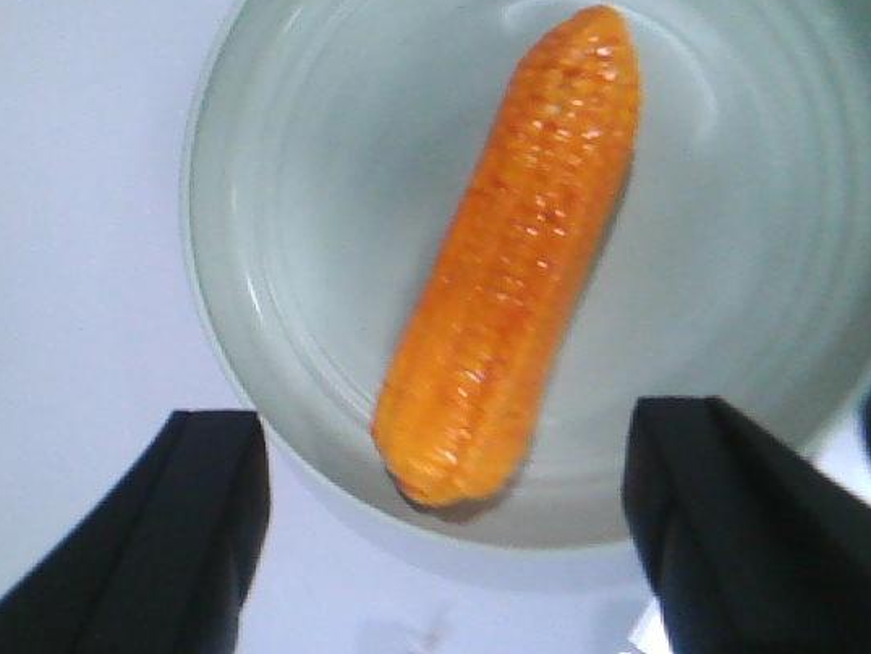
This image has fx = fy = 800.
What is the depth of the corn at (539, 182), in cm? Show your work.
True size ≈ 13.3 cm
Opposite edges: (424, 504), (603, 6)
Apparent size = √((603 - 424)² + (504 - 6)²) = 529 px
Depth = focal length · true size / apparent size = 800 · 13.3 / 529 = 20.1 cm
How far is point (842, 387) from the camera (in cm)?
19.2
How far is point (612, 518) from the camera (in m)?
0.208
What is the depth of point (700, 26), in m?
0.218
